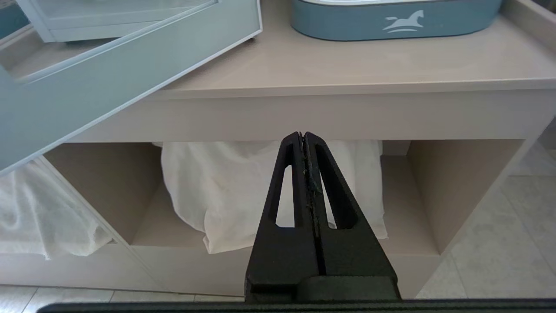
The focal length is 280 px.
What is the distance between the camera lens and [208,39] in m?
0.379

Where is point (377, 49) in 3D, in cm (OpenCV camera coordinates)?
(14.5, -15.8, 42.0)

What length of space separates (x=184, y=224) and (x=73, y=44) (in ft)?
1.669

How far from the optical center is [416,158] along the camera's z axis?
839 mm

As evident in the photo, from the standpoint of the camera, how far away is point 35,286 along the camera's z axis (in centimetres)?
110.3

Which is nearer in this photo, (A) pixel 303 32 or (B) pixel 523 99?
(B) pixel 523 99

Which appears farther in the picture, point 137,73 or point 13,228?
point 13,228

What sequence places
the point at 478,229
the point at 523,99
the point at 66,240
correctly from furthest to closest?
the point at 478,229 > the point at 66,240 > the point at 523,99

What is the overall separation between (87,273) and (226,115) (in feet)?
3.034

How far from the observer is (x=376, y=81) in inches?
14.12

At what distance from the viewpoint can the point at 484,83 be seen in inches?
13.71

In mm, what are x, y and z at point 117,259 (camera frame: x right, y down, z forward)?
(-491, 313, 845)

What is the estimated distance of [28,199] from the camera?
0.754m

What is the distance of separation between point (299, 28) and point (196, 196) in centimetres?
46.9

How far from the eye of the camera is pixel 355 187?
2.097 feet

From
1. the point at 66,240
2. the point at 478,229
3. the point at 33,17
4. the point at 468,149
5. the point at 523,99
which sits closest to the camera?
the point at 523,99

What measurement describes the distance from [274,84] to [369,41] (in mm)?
180

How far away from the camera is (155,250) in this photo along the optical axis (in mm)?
783

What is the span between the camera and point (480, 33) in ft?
1.422

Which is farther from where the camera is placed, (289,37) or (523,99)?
(289,37)

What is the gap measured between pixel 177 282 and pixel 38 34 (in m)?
0.792

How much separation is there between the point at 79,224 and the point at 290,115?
28.99 inches

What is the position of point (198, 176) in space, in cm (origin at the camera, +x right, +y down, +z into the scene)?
(-19.4, 5.0, 67.4)
